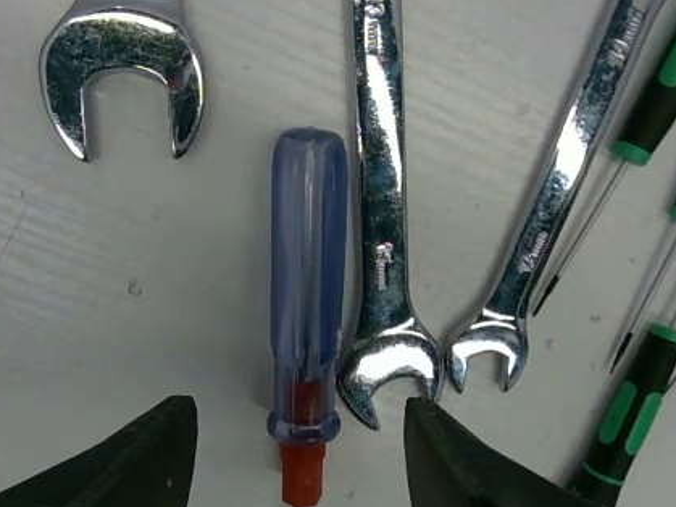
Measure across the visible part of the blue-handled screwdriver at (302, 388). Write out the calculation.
Actual size: about 1.7 cm
Opposite edges: (274, 388), (335, 389)
Size in pixels = sqrt((335 - 274)^2 + (389 - 388)^2) = 61 px
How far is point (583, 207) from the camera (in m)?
0.177
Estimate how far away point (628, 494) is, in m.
0.213
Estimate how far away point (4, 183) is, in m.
0.153
